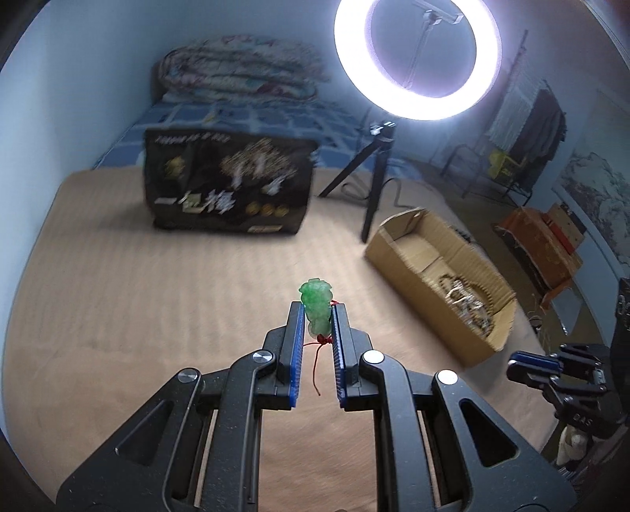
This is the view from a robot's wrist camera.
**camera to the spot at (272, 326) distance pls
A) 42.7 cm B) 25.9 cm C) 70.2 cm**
B

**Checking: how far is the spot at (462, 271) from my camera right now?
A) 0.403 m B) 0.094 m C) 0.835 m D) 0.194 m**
A

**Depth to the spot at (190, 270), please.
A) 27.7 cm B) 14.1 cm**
A

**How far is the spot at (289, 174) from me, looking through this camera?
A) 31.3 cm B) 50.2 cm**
A

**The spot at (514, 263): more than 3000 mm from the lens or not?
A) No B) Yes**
A

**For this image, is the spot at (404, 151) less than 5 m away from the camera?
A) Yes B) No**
A

